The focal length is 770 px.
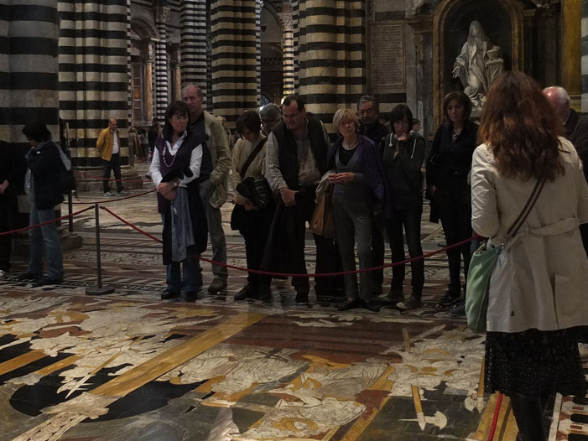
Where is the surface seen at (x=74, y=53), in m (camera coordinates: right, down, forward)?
(-5.05, -3.86, 17.85)

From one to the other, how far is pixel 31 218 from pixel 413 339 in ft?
14.1

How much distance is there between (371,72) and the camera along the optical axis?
648 inches

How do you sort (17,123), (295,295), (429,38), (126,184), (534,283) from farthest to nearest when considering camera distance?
(126,184) > (429,38) > (17,123) > (295,295) > (534,283)

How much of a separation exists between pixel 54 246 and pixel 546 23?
11.0 m

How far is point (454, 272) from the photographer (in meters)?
6.28

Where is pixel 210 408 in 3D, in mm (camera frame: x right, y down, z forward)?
(-430, 980, 4155)

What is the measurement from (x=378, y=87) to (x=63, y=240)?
8809 millimetres

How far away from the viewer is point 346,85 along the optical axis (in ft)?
52.4

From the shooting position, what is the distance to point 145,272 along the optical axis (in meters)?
8.15

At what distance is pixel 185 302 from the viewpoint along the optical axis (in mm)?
6755

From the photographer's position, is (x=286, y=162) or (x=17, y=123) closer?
(x=286, y=162)

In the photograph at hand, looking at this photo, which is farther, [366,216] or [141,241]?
[141,241]

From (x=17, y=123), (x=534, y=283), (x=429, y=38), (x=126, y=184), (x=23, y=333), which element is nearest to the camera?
(x=534, y=283)

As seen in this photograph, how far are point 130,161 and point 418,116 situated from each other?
1146cm

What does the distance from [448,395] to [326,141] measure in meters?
3.10

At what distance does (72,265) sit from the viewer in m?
8.71

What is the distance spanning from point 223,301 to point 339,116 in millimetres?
1892

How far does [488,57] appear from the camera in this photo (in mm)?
14797

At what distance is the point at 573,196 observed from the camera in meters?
3.04

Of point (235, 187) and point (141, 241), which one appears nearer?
point (235, 187)

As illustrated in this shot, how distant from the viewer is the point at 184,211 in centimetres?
675

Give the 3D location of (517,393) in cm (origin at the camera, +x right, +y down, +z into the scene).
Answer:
(88, 68, 305)
